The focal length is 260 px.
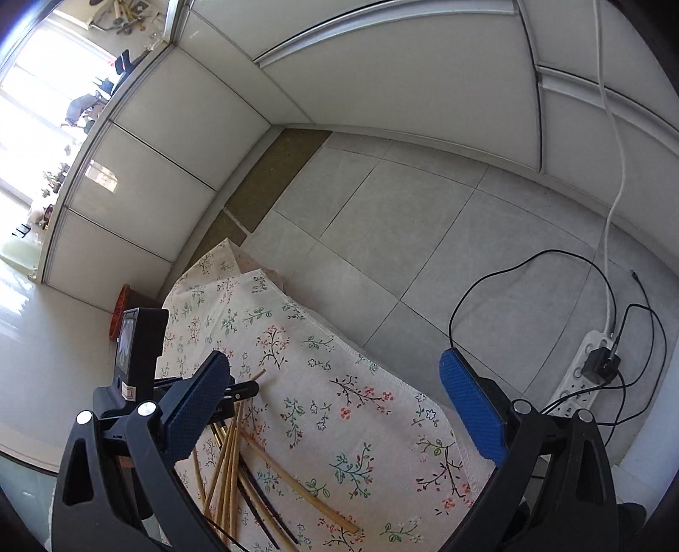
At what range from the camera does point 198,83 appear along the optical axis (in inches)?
28.96

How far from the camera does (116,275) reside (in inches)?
35.95

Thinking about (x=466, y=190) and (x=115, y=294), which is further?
(x=115, y=294)

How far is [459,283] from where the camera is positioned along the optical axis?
448mm

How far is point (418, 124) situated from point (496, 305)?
0.408m

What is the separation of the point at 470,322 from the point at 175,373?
1.793ft

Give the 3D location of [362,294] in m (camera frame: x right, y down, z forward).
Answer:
(0.059, 0.030, 0.561)

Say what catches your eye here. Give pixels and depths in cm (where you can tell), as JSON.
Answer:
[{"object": "white cabinets", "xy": [161, 170], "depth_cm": 85.4}, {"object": "white power strip", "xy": [577, 371]}, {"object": "red bin", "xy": [121, 306]}]

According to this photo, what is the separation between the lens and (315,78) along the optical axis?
0.517 metres

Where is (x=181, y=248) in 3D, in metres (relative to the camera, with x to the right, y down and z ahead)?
(-0.734, -0.155, 1.095)

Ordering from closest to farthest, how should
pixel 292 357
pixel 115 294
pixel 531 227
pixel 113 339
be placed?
1. pixel 292 357
2. pixel 531 227
3. pixel 113 339
4. pixel 115 294

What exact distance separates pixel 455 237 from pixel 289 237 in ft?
1.576

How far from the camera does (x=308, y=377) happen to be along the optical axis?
0.797ft

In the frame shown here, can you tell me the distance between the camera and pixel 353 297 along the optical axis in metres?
0.571

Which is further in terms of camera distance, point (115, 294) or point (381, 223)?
point (115, 294)

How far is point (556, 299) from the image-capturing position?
328 millimetres

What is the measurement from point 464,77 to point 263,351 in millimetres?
483

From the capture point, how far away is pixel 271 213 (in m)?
0.884
